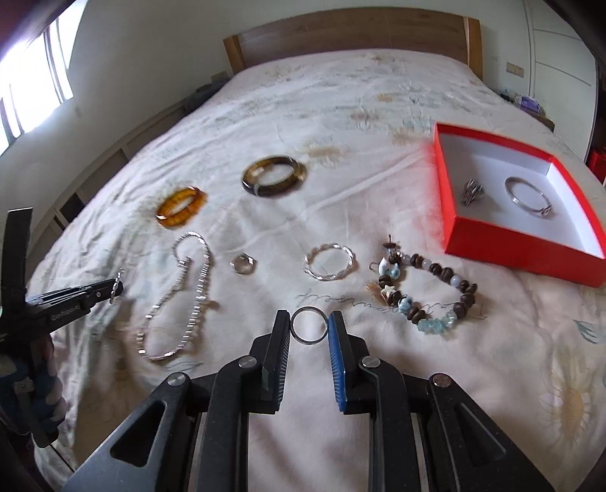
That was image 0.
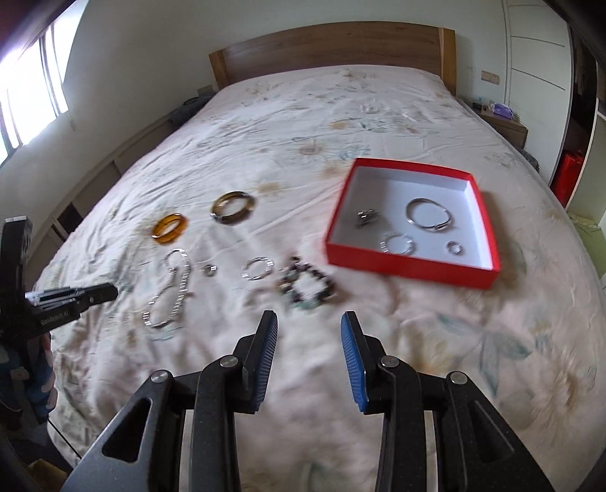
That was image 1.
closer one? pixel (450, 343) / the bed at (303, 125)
Pixel (450, 343).
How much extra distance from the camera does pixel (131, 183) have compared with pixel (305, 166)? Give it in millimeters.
253 mm.
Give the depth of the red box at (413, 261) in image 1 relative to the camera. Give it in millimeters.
221 mm.
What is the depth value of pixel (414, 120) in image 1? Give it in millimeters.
583 mm.
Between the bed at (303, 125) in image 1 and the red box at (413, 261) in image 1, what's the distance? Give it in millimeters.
580 mm.
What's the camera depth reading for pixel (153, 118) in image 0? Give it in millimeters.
1220 mm.
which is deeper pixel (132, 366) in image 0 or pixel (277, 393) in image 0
Pixel (132, 366) in image 0.
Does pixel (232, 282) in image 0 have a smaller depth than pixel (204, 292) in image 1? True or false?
True.
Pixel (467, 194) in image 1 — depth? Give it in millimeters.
311 mm.
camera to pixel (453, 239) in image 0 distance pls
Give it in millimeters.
142 mm.
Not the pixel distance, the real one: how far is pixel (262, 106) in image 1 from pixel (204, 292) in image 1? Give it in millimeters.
987 mm.
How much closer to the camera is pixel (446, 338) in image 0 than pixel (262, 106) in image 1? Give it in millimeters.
798 mm.
